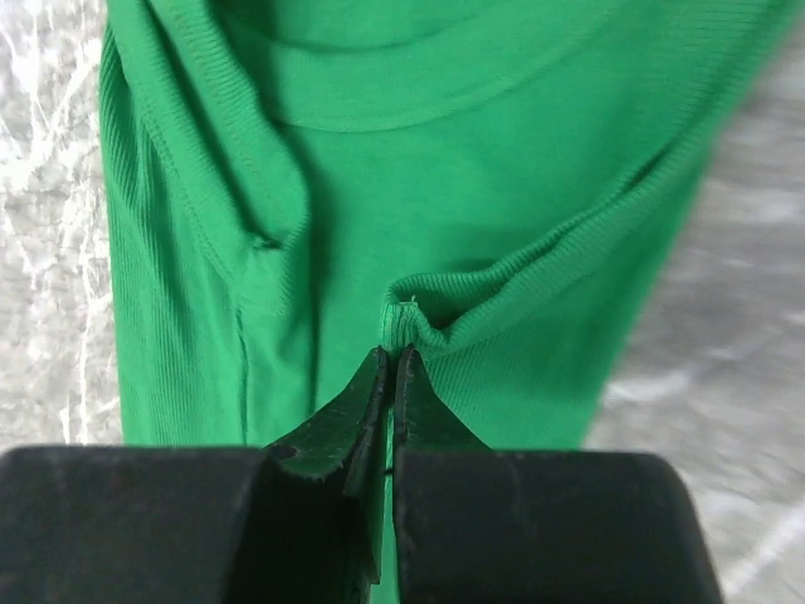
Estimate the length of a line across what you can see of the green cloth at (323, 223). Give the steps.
Actual span ≈ 20.6 cm
Opposite edges: (110, 223), (679, 223)
Span in pixels = 679 − 110 = 569 px
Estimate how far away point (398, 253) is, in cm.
17.5
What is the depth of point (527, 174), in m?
0.154
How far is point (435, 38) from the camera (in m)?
0.148
